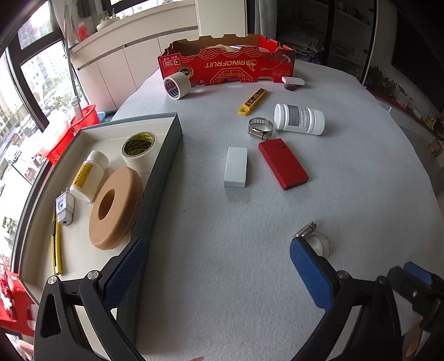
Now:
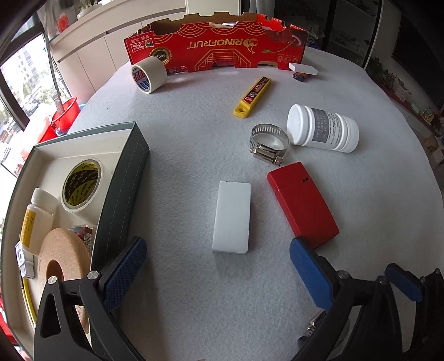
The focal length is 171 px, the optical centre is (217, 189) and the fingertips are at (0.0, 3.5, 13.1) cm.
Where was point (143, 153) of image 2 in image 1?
[179, 133]
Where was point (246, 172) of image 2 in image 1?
[245, 145]
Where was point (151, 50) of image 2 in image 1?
[178, 67]
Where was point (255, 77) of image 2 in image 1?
[255, 88]
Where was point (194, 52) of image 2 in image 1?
[210, 70]
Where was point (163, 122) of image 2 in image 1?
[190, 118]
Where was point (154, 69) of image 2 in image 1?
[182, 81]
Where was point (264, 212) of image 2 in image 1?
[256, 165]
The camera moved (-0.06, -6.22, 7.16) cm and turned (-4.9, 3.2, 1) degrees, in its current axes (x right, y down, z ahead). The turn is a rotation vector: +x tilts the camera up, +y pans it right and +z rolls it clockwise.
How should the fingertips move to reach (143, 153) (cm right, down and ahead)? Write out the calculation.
Same point in image 1: (179, 133)
Lens distortion: small
With the camera's turn undone = (179, 133) rotated by (4.9, -3.2, -1) degrees = (166, 116)
Parallax in y = 116 − 153 = -37 px
Pixels from centre = 116 − 189 = -73 px
Depth = (focal length × move down − pixels from centre × move ahead) / parallax = (171 × (-6.22) − (-73) × 7.16) / (-37) = (-1063.62 − (-522.68)) / (-37) = -540.94 / (-37) = 14.6 cm
Right of the camera ≈ -6.9 cm
Down from the camera ≈ -3.4 cm
Offset = (right, down, depth) − fingertips = (-6.9, -3.4, 14.6) − (0.0, 3.5, 13.1) = (-6.9, -6.9, 1.5) cm
Between the fingers? no
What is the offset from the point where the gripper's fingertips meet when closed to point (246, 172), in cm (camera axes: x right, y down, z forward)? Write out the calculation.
Same point in image 1: (245, 145)
Lens distortion: small
With the camera's turn undone = (245, 145) rotated by (4.9, -3.2, -1) degrees = (235, 129)
Parallax in y = 129 − 172 = -43 px
Pixels from centre = 129 − 189 = -60 px
Depth = (focal length × move down − pixels from centre × move ahead) / parallax = (171 × (-6.22) − (-60) × 7.16) / (-43) = (-1063.62 − (-429.6)) / (-43) = -634.02 / (-43) = 14.7 cm
Right of the camera = (x − centre x) × depth / focal length = (246 − 217) × 14.7 / 171 = 2.5 cm
Down from the camera = (y − centre y) × depth / focal length = (172 − 189) × 14.7 / 171 = -1.5 cm
Offset = (right, down, depth) − fingertips = (2.5, -1.5, 14.7) − (0.0, 3.5, 13.1) = (2.5, -5.0, 1.6) cm
Between the fingers? no
